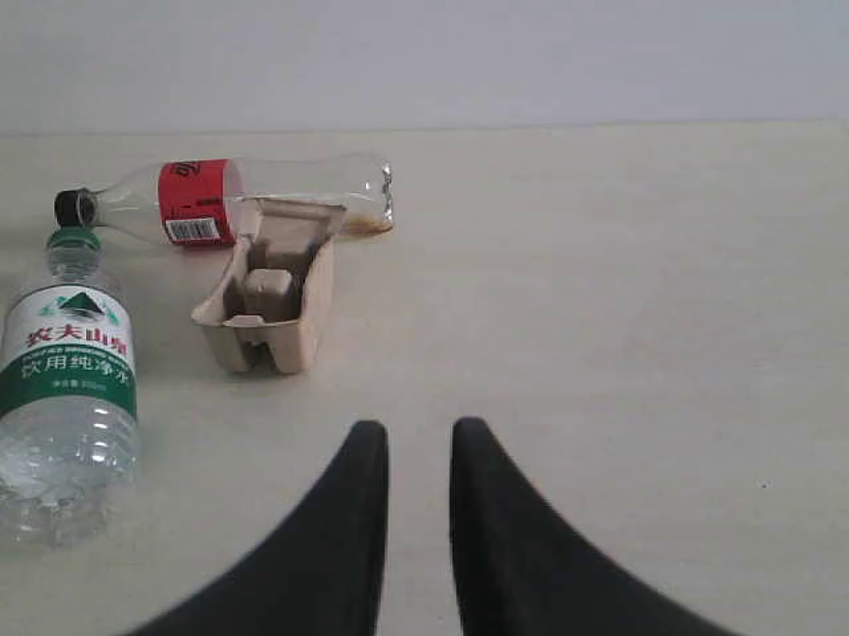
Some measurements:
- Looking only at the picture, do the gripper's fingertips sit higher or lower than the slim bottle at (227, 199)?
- Lower
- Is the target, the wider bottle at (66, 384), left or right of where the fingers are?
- Left
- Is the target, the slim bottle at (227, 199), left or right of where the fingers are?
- Left
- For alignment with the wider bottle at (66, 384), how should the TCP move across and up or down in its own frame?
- Left by 0.160m, then down by 0.074m
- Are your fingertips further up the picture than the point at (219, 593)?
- Yep
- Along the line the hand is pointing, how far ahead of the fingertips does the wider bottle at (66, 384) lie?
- Roughly 0.168m
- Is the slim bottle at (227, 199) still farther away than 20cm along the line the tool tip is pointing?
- Yep
